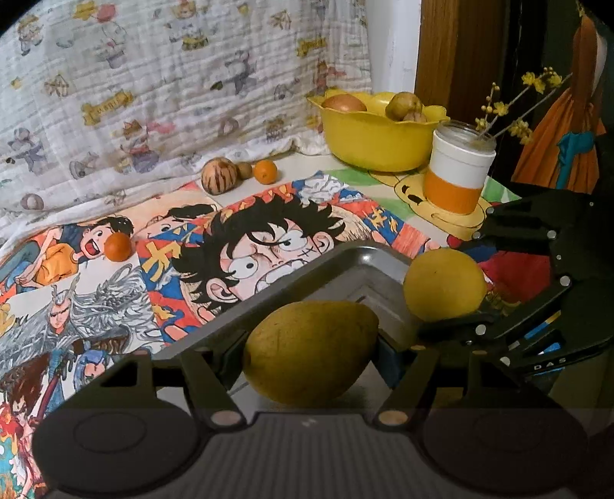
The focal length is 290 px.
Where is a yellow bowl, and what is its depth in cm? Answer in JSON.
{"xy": [363, 139], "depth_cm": 34.8}
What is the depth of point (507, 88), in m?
0.476
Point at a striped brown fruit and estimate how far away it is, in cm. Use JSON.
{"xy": [218, 177], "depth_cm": 34.3}
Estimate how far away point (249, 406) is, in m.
0.166
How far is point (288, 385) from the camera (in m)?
0.115
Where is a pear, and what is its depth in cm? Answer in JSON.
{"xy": [310, 351], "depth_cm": 11.7}
